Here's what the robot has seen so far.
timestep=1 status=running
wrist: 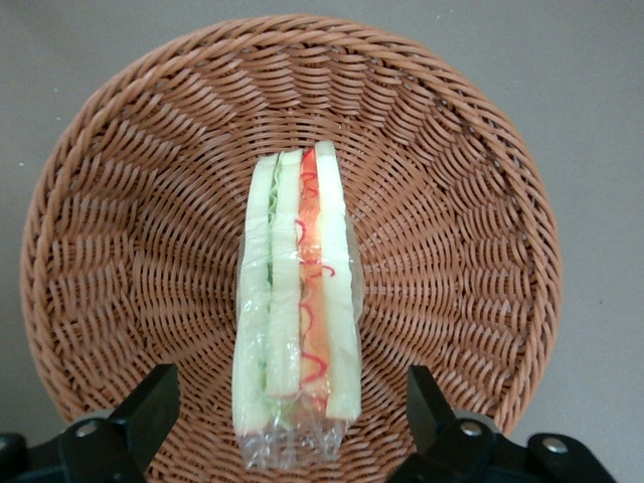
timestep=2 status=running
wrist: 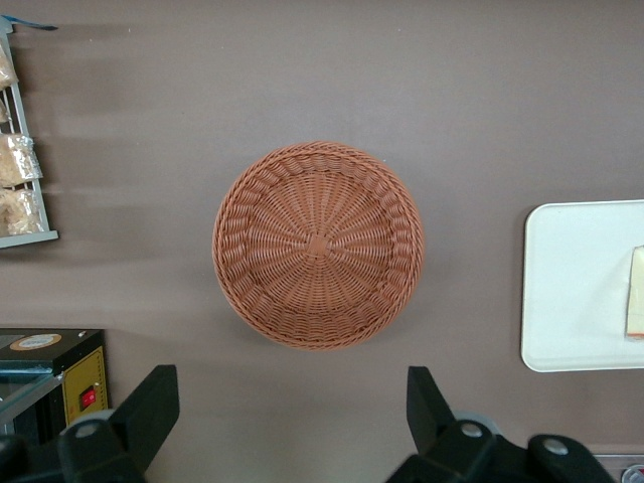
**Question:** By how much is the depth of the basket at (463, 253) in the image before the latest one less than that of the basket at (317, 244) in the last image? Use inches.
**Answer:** 13.0 inches.

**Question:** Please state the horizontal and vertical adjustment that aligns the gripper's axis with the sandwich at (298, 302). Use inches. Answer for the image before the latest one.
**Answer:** Right: 0.0 inches, up: 1.1 inches.

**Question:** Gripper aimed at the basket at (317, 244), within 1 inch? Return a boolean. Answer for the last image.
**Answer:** True

